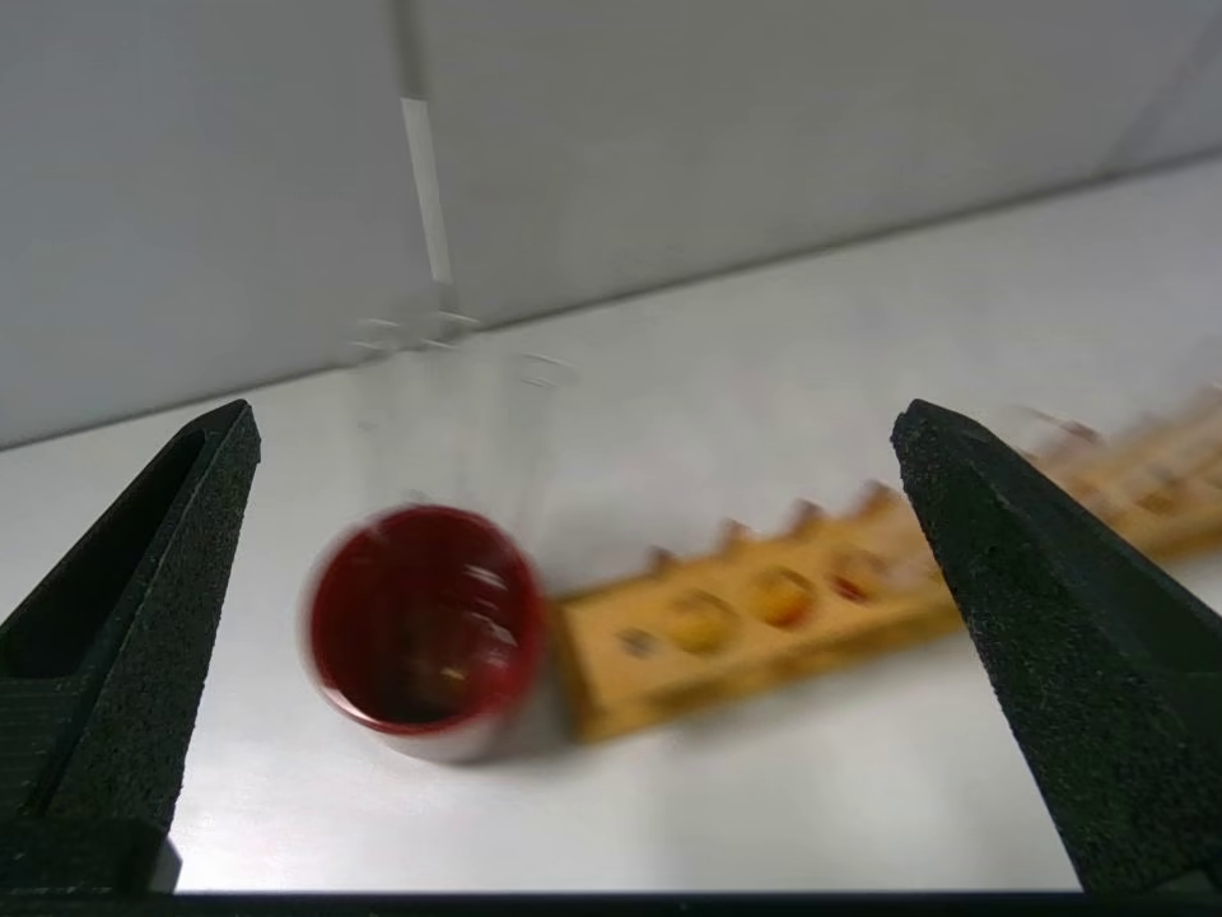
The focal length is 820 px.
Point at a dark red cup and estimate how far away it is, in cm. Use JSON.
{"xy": [427, 634], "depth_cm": 34.5}
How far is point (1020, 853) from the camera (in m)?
0.319
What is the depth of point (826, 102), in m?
0.371
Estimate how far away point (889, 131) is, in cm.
40.0
